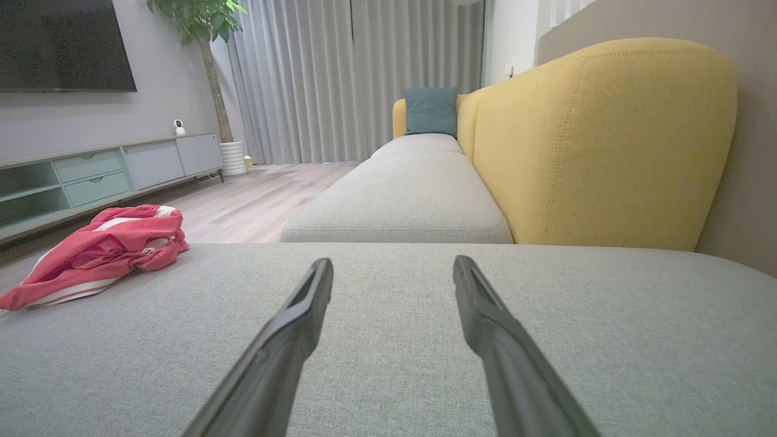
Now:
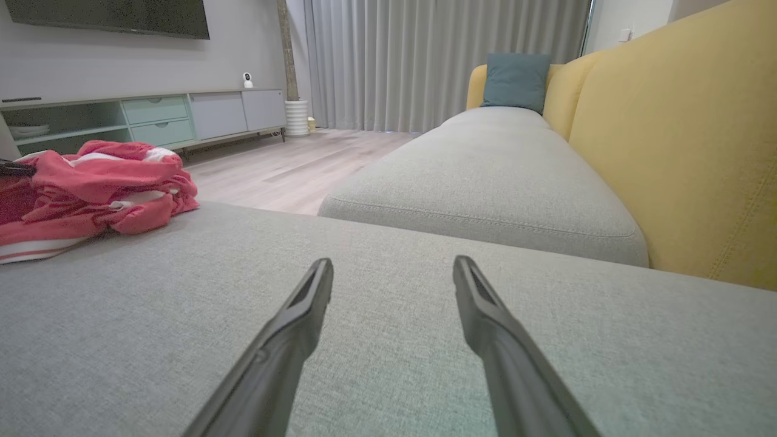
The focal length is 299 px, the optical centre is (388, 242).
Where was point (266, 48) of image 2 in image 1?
[194, 95]
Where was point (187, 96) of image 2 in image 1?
[120, 149]
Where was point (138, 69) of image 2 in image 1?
[64, 127]
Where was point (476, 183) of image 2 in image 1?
[395, 205]
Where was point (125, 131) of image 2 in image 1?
[58, 190]
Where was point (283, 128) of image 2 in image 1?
[220, 170]
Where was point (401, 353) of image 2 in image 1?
[347, 294]
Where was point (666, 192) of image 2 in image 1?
[516, 195]
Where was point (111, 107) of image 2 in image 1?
[42, 168]
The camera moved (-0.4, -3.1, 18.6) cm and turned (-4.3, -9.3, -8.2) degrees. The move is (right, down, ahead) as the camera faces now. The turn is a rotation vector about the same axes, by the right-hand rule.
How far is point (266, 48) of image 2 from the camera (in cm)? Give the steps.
In image 1: (194, 95)
Lens distortion: small
Corrected for the turn = (194, 95) rotated by (4.3, 9.3, 8.2) degrees = (273, 57)
Shift in y = 57 - 48 = 9 px, too small to triangulate
Depth by eye ≈ 306.0 cm
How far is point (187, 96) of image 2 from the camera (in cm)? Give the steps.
In image 1: (120, 149)
Lens distortion: too large to triangulate
Depth by eye ≈ 204.1 cm
